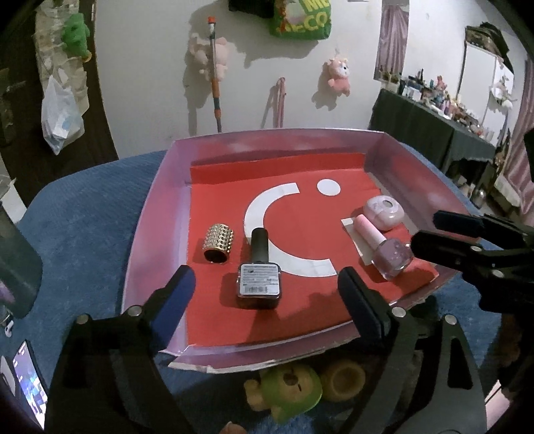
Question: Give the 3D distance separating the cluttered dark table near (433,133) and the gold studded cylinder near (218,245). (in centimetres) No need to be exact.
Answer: about 130cm

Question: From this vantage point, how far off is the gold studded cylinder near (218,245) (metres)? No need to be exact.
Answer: about 0.17m

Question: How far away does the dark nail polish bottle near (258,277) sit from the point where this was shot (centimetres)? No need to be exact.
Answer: about 15cm

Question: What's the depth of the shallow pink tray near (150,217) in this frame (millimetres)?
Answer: about 143mm

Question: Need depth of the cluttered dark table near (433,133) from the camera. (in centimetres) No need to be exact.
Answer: about 82cm

